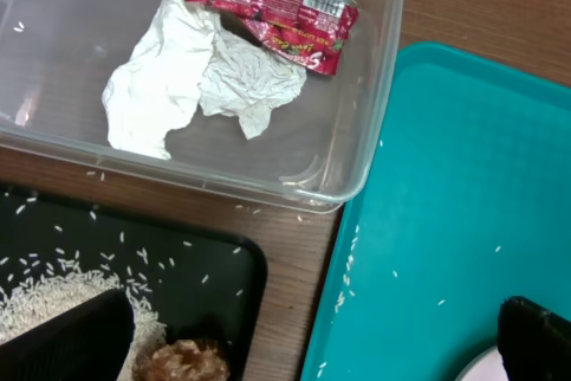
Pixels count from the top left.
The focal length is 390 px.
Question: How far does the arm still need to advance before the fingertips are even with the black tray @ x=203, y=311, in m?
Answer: 0.153 m.

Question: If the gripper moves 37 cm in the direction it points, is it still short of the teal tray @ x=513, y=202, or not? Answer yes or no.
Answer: No.

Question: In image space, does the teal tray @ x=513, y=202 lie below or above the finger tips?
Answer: Above.

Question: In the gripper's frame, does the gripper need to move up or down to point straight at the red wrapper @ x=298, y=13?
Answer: Up.

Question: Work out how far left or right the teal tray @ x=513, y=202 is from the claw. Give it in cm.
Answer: 18.2 cm right.

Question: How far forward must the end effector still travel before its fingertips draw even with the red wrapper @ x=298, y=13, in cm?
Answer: 27.1 cm.

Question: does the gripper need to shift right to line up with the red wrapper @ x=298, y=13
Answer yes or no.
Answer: No.

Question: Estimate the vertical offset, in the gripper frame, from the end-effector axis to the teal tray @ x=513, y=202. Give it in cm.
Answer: 10.6 cm down.

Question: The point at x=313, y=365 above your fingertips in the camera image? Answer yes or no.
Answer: No.

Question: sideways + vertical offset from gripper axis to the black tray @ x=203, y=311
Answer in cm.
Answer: 8.8 cm left, 15.8 cm down.

